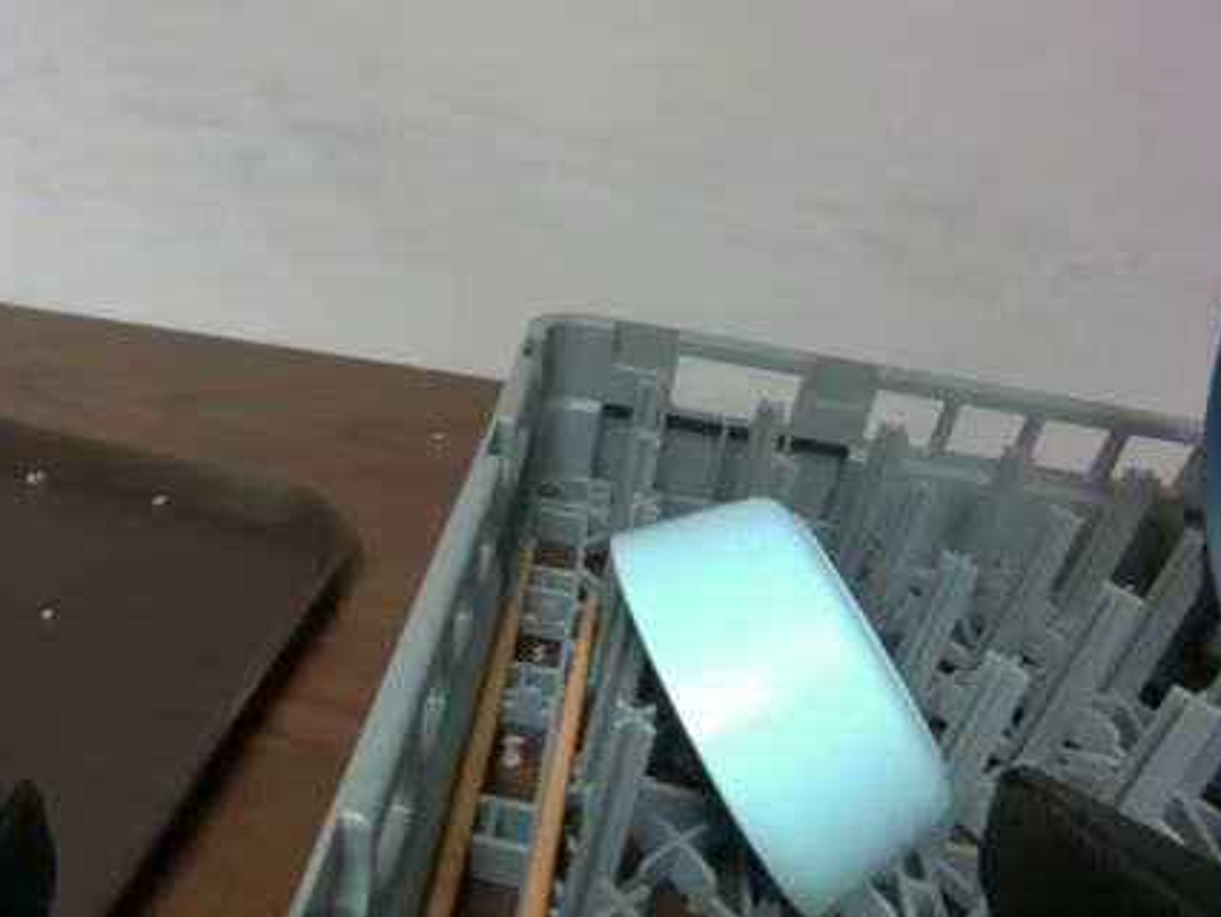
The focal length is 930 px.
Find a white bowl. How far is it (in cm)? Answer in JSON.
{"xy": [801, 720], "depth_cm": 21.5}
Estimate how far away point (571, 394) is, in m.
0.458
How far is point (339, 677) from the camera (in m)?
0.359
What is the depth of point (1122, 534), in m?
0.405
